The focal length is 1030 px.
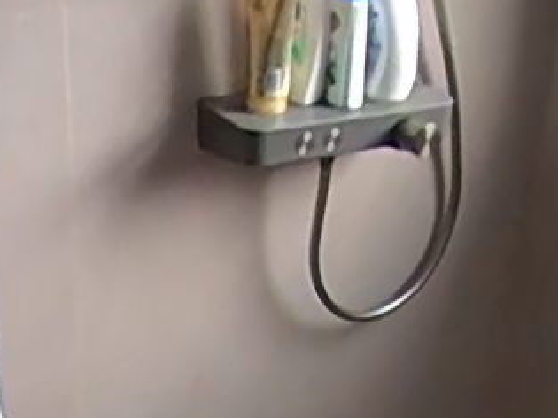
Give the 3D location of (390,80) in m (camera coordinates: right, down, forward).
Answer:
(0.139, -0.160, 1.280)

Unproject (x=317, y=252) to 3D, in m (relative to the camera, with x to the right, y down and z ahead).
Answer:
(0.052, 0.058, 1.373)

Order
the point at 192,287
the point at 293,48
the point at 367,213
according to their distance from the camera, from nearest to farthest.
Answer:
1. the point at 293,48
2. the point at 367,213
3. the point at 192,287

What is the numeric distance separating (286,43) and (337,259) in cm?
32.7

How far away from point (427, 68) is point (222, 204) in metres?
0.340

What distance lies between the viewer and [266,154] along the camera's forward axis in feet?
3.910

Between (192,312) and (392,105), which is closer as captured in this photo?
(392,105)

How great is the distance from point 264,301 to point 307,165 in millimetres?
237

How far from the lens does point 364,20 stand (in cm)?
123.2

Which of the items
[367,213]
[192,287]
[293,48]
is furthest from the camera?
[192,287]

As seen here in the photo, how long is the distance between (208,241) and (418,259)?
0.307 metres

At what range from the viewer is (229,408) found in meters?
1.719

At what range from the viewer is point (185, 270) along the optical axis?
1.496 m

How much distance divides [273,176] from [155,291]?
0.914ft

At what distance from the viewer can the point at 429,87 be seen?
134.0 centimetres

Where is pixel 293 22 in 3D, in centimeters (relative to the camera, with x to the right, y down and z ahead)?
(1.6, -21.5, 117.8)

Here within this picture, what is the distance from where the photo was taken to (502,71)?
1.613m

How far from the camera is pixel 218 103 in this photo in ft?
4.139

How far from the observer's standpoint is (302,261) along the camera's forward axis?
1392mm

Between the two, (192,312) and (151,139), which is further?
(192,312)

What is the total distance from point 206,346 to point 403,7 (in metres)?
0.600

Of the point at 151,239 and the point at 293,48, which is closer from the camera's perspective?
the point at 293,48

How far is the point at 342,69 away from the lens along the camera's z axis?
4.075 ft
